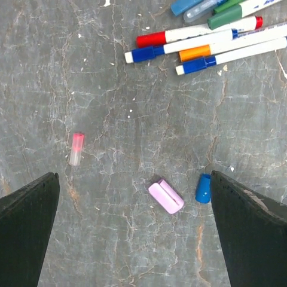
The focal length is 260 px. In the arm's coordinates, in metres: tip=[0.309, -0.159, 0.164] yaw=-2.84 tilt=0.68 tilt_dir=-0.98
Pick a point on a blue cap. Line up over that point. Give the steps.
Blue cap: pixel (203, 188)
Going straight down, the gripper lands at: (165, 129)
Gap right in the image ≈ 0.045 m
Gap up in the image ≈ -0.065 m
Image right, in the arm's axes = (cos(yaw), sin(yaw)) = (cos(-2.84), sin(-2.84)) = (-0.955, -0.297)
Image up, in the arm's axes = (-sin(yaw), cos(yaw)) = (0.297, -0.955)
Move = gap right * image right + gap up * image up = 0.045 * (-0.955, -0.297) + (-0.065) * (0.297, -0.955) = (-0.062, 0.049) m
New position = tip + move = (0.309, -0.159) + (-0.062, 0.049) = (0.247, -0.110) m
Distance to move = sqrt((-0.062)^2 + 0.049^2) = 0.079 m
Lined up already (within 0.02 m)? 0.079 >= 0.02, so no
